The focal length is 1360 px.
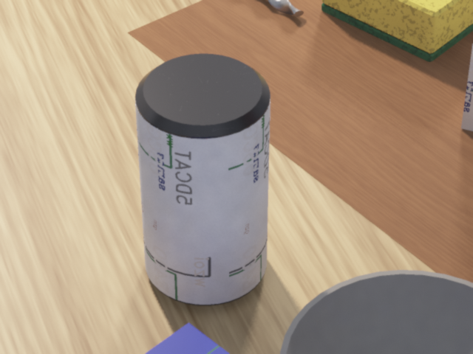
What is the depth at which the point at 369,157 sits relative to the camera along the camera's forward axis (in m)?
0.809

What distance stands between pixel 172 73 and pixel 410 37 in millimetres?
260

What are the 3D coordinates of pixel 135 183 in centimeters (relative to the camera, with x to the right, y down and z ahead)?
(-5.9, 0.4, 79.1)

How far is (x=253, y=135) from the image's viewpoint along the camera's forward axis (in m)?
0.650

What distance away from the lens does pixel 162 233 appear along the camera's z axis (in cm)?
68.7

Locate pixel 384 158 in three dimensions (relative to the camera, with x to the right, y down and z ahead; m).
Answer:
(0.088, -0.011, 0.808)

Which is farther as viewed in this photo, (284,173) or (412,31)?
(412,31)

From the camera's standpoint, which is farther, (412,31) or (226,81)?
(412,31)

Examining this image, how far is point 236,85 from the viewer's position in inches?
26.01

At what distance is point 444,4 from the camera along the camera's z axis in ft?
2.839

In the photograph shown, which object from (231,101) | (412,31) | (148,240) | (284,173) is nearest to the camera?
(231,101)

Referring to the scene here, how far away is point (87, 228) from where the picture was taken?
76.2 cm

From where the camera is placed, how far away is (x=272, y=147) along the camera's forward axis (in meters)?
0.817

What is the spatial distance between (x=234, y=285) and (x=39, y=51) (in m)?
0.264

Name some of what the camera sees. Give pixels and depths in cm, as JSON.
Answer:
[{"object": "can", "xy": [204, 177], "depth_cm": 65.3}]

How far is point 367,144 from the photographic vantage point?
0.818 m

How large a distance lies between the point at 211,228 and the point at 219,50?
0.243 m

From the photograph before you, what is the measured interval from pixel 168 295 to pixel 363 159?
16.2cm
